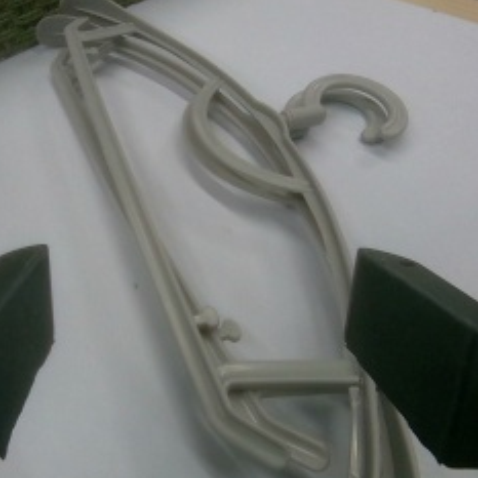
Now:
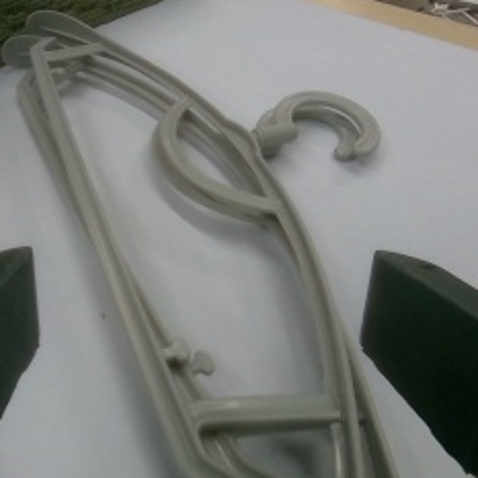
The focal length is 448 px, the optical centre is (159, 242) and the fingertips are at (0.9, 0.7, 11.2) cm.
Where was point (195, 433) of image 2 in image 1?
[224, 391]
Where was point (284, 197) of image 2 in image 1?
[310, 178]
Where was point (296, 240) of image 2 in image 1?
[321, 220]
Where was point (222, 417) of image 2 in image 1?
[248, 378]
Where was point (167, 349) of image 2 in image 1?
[197, 316]
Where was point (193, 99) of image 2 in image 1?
[223, 80]
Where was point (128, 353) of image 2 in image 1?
[161, 320]
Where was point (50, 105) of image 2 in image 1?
[85, 85]
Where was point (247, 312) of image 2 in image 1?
[272, 286]
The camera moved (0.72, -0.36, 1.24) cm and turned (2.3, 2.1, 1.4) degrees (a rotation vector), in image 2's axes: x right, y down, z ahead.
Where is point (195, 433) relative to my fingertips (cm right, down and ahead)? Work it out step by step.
Same point in image 1: (224, 391)
Lens distortion: small
With the camera's turn undone = (224, 391) rotated by (-2.3, -2.1, -1.4) degrees = (212, 409)
Disparity in y = 409 - 433 = -24 px
Pixels from centre = 409 - 242 = 167 px
Depth = (focal length * move down - pixels from centre * move ahead) / disparity = (448 * (-0.36) - 167 * 1.24) / (-24) = (-161.28 - 207.08) / (-24) = -368.36 / (-24) = 15.3 cm
Right of the camera = (x - centre x) * depth / focal length = (195 - 159) * 15.3 / 448 = 1.2 cm
Down from the camera = (y - centre y) * depth / focal length = (433 - 242) * 15.3 / 448 = 6.5 cm
From the fingertips = (right, down, depth) - fingertips = (1.2, 6.5, 15.3) - (0.9, 0.7, 11.2) = (0.3, 5.8, 4.1) cm
Between the fingers? no
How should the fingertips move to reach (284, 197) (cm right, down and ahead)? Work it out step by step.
Same point in image 1: (310, 178)
Lens distortion: small
With the camera's turn undone = (310, 178) rotated by (-2.3, -2.1, -1.4) degrees = (290, 193)
Disparity in x = 290 - 284 = 6 px, too small to triangulate
Depth ~ 23.0 cm
Right of the camera = (x - centre x) * depth / focal length = (284 - 159) * 23.0 / 448 = 6.4 cm
Down from the camera = (y - centre y) * depth / focal length = (197 - 242) * 23.0 / 448 = -2.3 cm
From the fingertips = (right, down, depth) - fingertips = (6.4, -2.3, 23.0) - (0.9, 0.7, 11.2) = (5.5, -3.0, 11.8) cm
Between the fingers? no
